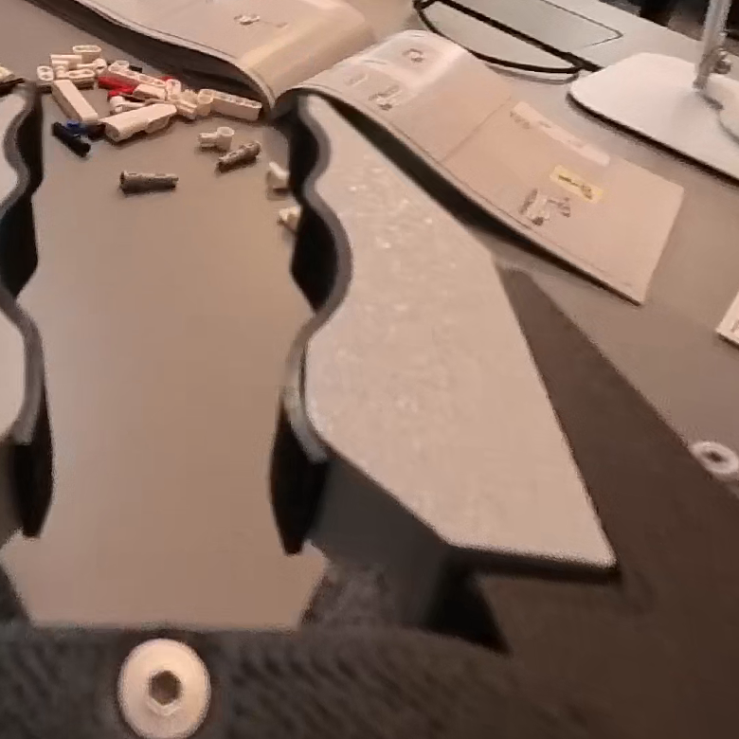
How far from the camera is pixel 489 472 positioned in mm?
78

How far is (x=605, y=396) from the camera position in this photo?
8.7cm

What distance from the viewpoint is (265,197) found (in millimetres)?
317

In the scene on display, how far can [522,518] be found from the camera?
75 millimetres

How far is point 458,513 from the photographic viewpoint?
0.244 ft
